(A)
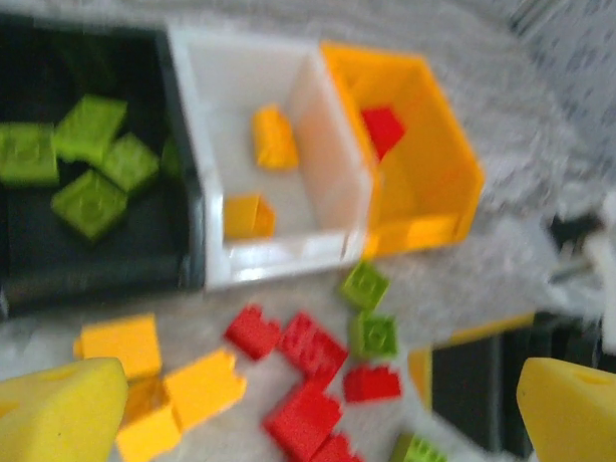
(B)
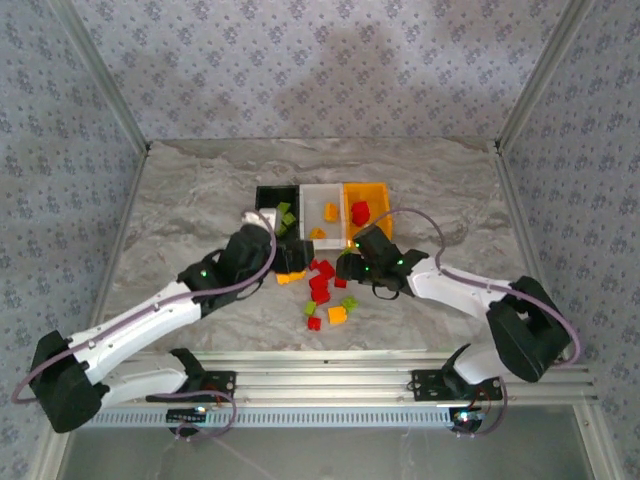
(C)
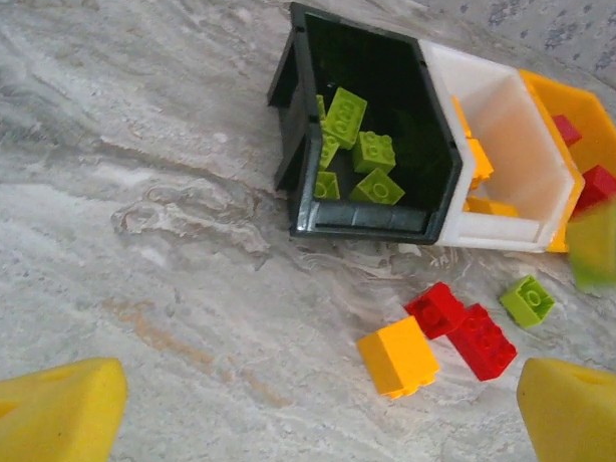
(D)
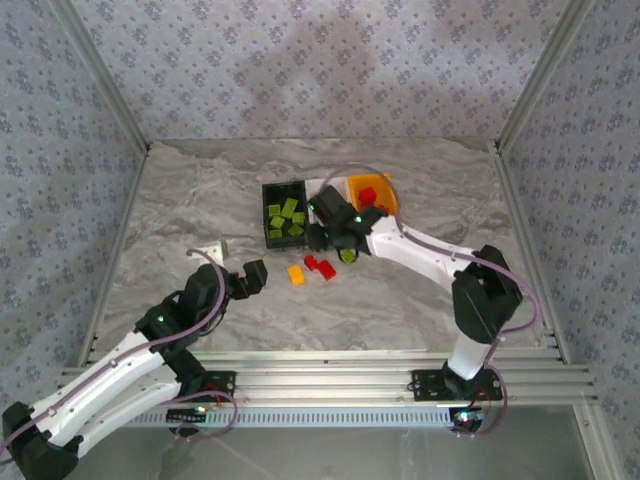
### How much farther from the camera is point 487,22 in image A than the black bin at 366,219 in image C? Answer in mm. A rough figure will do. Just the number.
375

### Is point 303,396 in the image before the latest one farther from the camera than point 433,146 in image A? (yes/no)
no

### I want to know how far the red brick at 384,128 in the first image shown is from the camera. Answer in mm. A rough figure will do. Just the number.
335

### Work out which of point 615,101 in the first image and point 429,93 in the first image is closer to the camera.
point 429,93 in the first image

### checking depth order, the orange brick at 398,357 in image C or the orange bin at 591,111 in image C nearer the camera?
orange brick

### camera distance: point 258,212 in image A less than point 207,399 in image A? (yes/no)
no

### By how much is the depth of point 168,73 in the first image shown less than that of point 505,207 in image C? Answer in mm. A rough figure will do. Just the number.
86

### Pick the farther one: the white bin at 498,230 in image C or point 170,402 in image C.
white bin at 498,230 in image C

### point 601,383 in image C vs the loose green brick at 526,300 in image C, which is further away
loose green brick at 526,300 in image C

